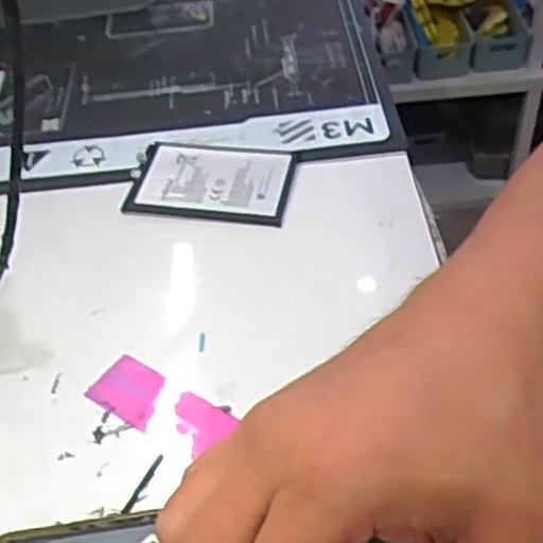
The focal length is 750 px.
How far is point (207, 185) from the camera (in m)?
0.482
